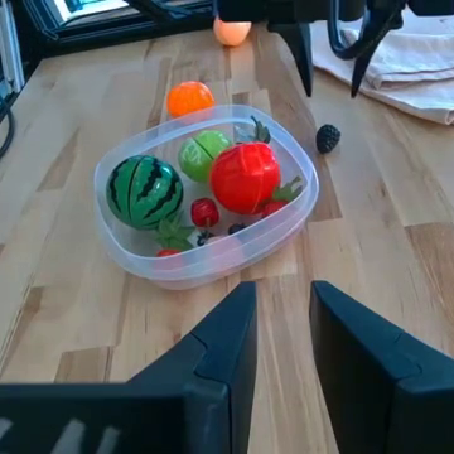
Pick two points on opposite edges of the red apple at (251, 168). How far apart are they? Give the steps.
True size ≈ 6.0 cm
Edge pixels: (221, 204), (272, 146)
Apparent size = sqrt((272 - 221)^2 + (204 - 146)^2) = 77 px
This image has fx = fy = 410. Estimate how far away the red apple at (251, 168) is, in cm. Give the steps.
Distance = focal length * true size / apparent size = 410 * 6.0 / 77 = 31.9 cm
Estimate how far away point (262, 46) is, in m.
0.574
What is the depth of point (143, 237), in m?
0.333
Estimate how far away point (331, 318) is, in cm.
8.4
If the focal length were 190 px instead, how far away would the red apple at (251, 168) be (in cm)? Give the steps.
Distance = focal length * true size / apparent size = 190 * 6.0 / 77 = 14.8 cm
